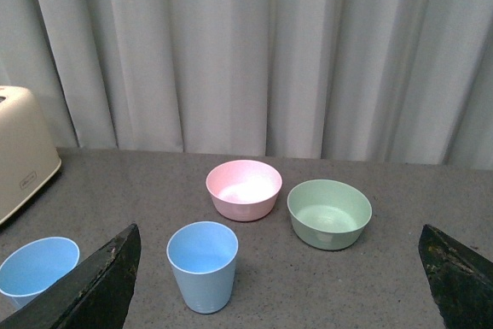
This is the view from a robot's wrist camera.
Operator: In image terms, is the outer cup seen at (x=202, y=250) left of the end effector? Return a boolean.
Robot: True
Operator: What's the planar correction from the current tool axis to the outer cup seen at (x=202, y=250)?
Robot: Left 60 mm; down 234 mm
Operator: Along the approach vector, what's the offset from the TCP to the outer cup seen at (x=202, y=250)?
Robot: 222 mm
